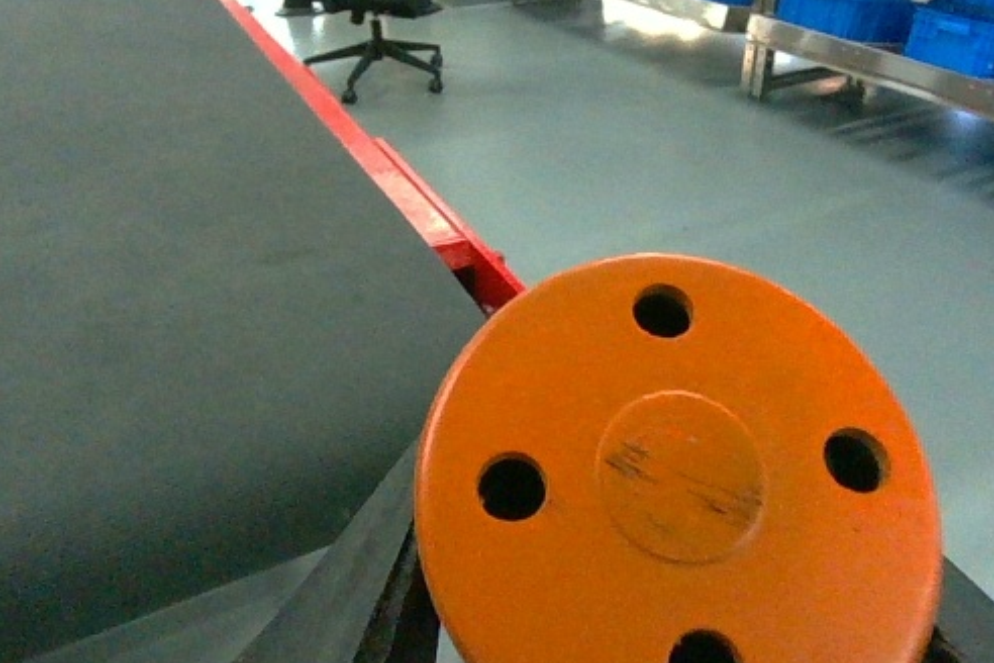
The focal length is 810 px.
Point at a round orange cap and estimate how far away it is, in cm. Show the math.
Position in the image: (675, 480)
Edges: (417, 498), (934, 498)
Size in pixels = 934 - 417 = 517 px
Physical size ≈ 4.4 cm
Distance = focal length · physical size / size in pixels = 810 · 4.4 / 517 = 6.9 cm
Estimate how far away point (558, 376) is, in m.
0.07
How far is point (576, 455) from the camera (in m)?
0.07
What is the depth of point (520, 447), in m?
0.07
